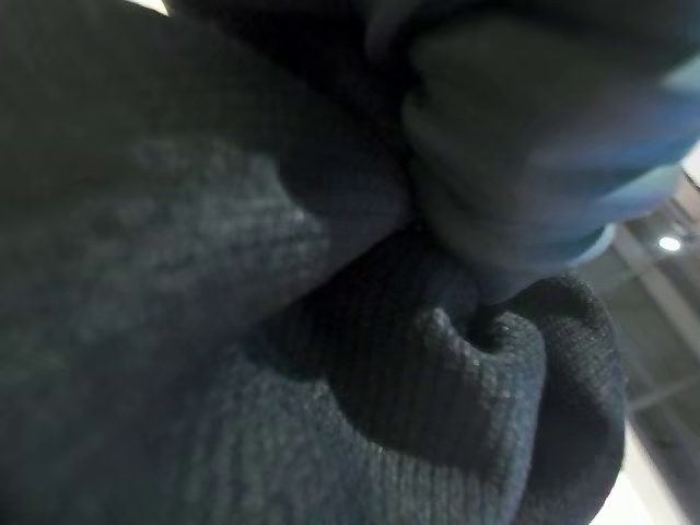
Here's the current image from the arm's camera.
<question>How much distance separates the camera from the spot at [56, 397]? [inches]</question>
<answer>1.9</answer>
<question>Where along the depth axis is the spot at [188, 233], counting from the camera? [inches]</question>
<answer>2.2</answer>
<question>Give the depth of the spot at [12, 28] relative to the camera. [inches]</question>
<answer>2.1</answer>
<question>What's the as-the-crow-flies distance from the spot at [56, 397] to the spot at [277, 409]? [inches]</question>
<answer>1.3</answer>
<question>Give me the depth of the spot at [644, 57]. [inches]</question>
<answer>1.9</answer>
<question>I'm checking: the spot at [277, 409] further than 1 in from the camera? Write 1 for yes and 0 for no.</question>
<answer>1</answer>
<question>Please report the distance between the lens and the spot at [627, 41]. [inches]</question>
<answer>1.8</answer>
